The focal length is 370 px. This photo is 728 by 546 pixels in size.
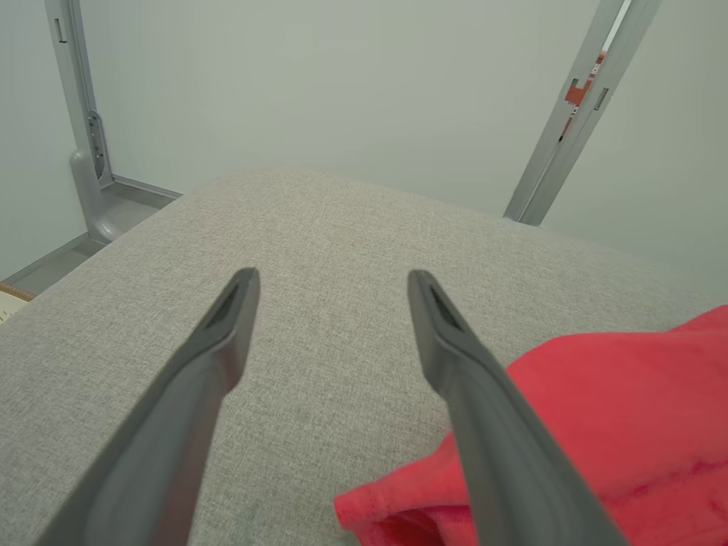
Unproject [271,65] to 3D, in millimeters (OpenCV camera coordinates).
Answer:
(-178, -402, 687)

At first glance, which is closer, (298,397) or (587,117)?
(298,397)

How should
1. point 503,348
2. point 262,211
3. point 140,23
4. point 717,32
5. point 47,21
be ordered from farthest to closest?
point 140,23
point 717,32
point 47,21
point 262,211
point 503,348

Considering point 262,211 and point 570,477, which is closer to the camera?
point 570,477

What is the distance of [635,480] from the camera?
0.179 m

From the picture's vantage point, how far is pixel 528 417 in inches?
2.69

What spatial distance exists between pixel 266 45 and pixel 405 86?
27.4cm

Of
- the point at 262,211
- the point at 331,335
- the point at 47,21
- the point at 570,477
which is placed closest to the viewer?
the point at 570,477

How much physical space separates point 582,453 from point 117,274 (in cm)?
31.4

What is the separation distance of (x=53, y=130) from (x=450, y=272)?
675 mm

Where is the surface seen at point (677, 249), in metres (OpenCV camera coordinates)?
(0.579, -0.043, 0.734)

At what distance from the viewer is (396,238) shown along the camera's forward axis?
35.9cm

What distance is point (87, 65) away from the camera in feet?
2.447

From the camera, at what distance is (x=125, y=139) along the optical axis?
840mm

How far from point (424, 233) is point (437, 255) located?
0.130 ft

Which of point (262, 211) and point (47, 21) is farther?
point (47, 21)

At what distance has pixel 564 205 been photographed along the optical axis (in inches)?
28.95

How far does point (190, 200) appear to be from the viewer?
380mm

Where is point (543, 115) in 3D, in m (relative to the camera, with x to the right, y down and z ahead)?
(0.304, -0.269, 0.655)

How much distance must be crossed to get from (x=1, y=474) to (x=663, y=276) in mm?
560

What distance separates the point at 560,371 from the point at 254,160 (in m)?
0.750

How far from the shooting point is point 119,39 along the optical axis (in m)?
0.706

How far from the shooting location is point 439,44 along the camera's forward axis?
62.2 centimetres
